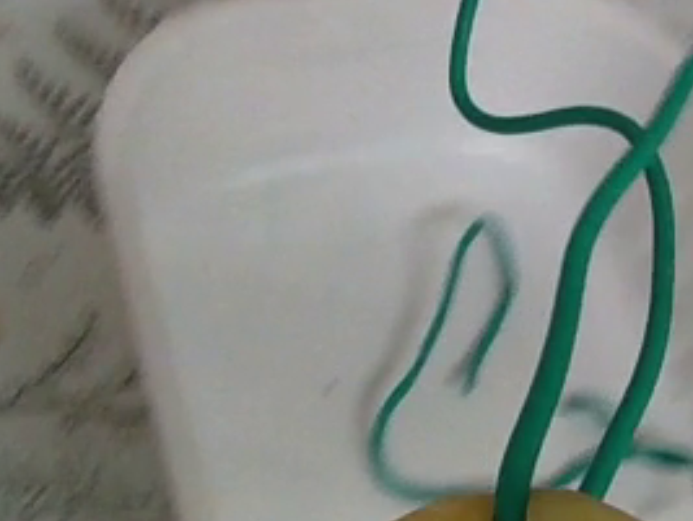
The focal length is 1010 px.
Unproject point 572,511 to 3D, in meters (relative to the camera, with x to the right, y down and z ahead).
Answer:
(0.019, 0.021, 0.086)

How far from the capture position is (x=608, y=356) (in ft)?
0.937

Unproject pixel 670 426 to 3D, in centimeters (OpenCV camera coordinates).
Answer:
(9.1, 4.7, 27.9)

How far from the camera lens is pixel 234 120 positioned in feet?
0.904

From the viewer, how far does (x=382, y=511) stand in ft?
0.828

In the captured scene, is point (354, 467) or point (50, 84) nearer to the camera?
point (354, 467)

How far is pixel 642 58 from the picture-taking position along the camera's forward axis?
0.273 metres

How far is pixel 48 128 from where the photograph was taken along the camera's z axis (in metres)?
0.286

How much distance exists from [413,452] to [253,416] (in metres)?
0.041

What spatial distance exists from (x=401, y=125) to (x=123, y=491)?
0.415ft

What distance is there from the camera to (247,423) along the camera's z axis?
25.5cm

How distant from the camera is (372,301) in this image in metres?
0.279

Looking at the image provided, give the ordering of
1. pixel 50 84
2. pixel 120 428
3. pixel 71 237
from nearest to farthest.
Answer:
pixel 120 428
pixel 71 237
pixel 50 84

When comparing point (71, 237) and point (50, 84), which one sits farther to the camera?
point (50, 84)

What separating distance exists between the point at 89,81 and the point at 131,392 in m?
0.094

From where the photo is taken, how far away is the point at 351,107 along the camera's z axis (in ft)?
0.952

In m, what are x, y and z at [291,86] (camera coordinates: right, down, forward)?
(-0.014, -0.047, 0.277)

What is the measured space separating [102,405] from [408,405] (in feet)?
0.245

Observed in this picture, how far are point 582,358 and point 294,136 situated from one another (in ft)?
0.338

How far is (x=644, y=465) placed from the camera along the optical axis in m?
0.272

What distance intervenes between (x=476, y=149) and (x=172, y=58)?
0.350ft

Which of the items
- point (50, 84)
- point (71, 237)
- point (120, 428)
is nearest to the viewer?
point (120, 428)
